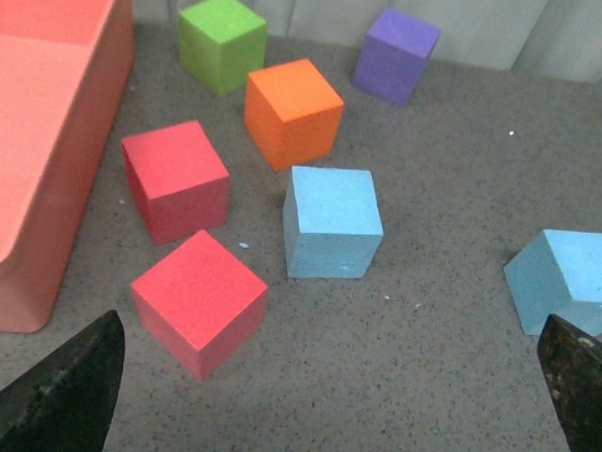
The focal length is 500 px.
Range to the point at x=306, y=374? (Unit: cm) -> approximately 33.3 centimetres
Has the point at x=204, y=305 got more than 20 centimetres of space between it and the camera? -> yes
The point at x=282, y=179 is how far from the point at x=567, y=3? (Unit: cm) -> approximately 38.5 centimetres
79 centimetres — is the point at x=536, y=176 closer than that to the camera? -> yes
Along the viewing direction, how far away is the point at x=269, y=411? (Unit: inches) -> approximately 12.3 inches
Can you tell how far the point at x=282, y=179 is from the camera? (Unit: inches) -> approximately 17.2 inches
